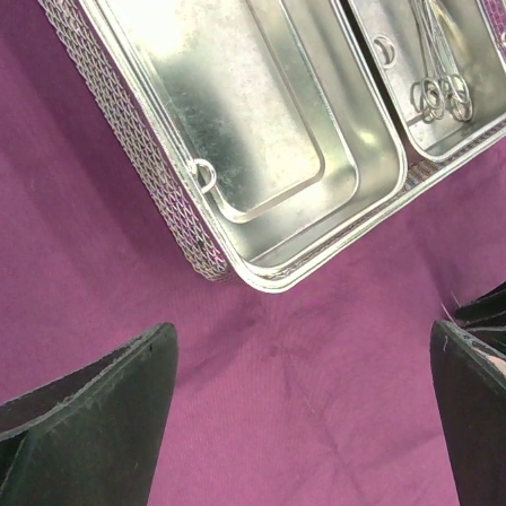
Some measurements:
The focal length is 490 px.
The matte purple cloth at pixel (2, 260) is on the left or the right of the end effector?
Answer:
Left
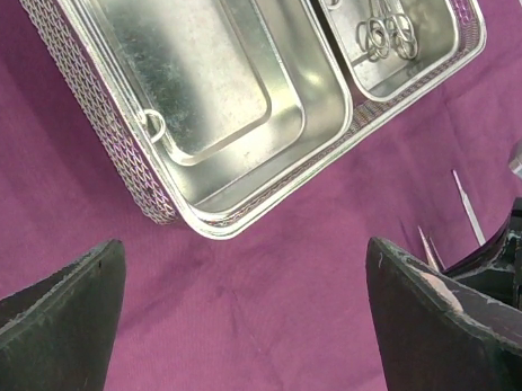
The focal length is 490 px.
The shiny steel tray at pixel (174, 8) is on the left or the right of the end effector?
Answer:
Left
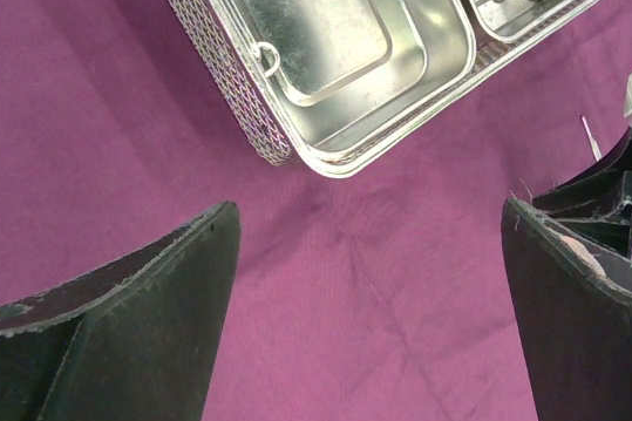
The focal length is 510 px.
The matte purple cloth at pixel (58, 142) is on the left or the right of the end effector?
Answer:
Left
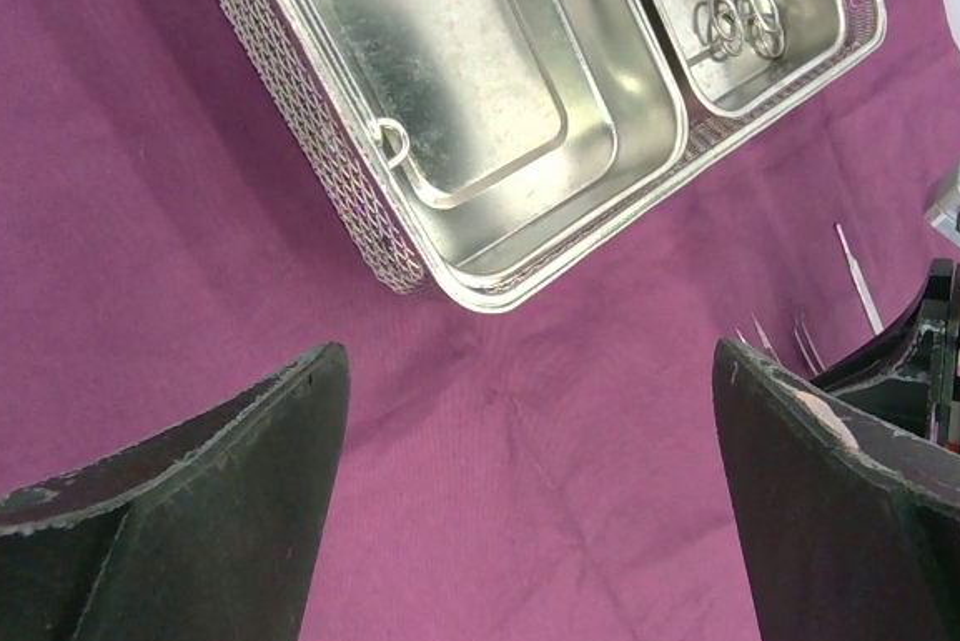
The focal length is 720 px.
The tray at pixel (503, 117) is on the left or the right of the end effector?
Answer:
Left
